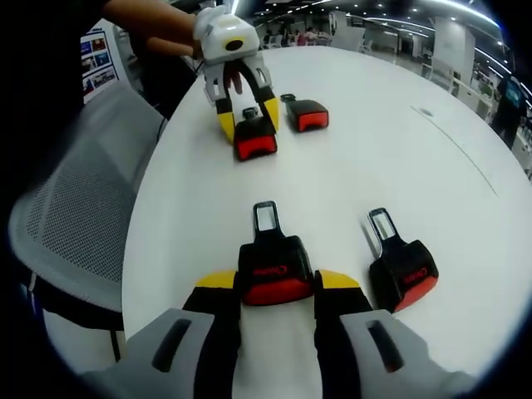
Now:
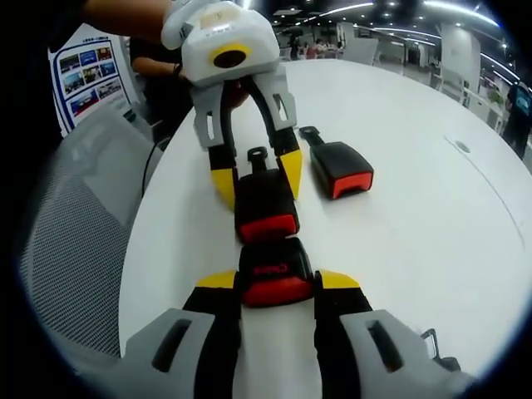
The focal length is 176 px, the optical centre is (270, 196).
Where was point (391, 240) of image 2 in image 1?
[344, 157]
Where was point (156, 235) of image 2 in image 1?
[168, 167]
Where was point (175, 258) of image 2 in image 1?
[184, 176]
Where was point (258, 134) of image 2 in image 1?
[248, 101]
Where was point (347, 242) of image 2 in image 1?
[309, 155]
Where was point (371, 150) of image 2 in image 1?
[336, 109]
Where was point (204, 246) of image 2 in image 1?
[207, 165]
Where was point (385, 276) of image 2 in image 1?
[339, 176]
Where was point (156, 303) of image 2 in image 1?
[165, 209]
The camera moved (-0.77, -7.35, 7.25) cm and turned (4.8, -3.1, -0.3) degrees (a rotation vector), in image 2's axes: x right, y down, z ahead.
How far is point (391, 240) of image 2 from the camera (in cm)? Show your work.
In image 1: (344, 157)
Lens distortion: too large to triangulate
Depth by eye ≈ 13.2 cm
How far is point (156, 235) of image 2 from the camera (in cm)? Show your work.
In image 1: (168, 167)
Lens distortion: too large to triangulate
Depth by eye ≈ 17.8 cm
